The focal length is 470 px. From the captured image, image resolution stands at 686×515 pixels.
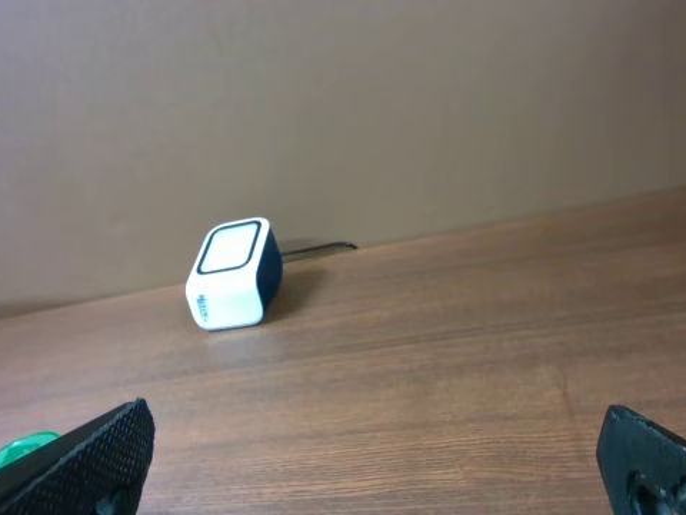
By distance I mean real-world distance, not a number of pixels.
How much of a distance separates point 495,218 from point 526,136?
0.111 meters

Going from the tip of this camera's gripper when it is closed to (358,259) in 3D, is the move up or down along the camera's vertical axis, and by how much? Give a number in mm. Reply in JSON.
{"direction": "up", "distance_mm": 32}

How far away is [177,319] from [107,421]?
0.549 meters

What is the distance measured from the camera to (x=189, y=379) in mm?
472

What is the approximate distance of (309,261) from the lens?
2.141ft

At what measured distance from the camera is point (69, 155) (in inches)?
25.48

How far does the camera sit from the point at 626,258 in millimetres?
441

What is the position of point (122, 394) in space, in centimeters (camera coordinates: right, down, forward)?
(-22.3, 13.9, 48.7)

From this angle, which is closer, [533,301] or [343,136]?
[533,301]

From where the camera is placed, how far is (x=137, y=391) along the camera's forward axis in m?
0.481

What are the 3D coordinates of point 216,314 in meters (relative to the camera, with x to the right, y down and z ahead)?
(-0.141, 0.064, 0.536)

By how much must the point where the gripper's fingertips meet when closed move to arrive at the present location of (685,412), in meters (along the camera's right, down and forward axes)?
(0.208, 0.063, 0.180)

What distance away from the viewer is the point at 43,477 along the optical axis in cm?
6.8

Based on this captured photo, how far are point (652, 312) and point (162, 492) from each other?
16.02 inches

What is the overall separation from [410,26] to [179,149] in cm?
33.0

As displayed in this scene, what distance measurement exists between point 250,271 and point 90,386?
8.30 inches

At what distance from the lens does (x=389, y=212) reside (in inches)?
24.37

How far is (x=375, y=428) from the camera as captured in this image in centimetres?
34.2

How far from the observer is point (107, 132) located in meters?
0.624

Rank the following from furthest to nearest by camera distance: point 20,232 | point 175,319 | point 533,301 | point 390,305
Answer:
point 20,232 > point 175,319 > point 390,305 > point 533,301

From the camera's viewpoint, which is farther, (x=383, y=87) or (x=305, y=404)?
(x=383, y=87)

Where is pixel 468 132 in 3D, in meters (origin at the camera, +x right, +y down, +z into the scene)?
(0.153, -0.152, 0.554)

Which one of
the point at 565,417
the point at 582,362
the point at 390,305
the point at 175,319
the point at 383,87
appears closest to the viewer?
the point at 565,417

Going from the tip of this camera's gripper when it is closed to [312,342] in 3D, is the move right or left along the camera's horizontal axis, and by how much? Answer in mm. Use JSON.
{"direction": "left", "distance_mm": 36}

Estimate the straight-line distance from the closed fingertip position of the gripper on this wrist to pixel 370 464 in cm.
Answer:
24.5

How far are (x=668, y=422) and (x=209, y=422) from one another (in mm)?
343
